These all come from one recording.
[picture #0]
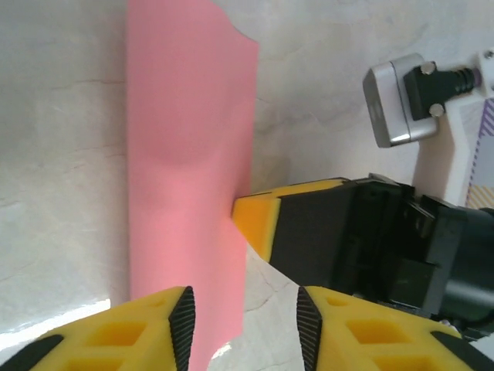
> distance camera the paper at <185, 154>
Somewhere near 15.5 cm.
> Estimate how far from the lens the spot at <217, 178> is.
Depth: 17.2 cm.
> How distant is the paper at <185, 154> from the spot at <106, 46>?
~5.9 cm
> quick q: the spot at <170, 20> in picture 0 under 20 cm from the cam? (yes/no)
yes
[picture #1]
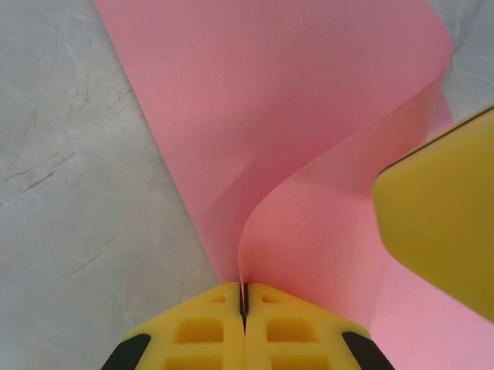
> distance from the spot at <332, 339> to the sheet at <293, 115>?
Around 6.3 cm.
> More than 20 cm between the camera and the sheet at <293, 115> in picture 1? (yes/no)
no
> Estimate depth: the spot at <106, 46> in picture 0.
Around 12.5 cm.
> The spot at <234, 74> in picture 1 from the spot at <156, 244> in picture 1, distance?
Around 5.7 cm, point to point.
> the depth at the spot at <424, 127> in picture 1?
Roughly 10.1 cm.
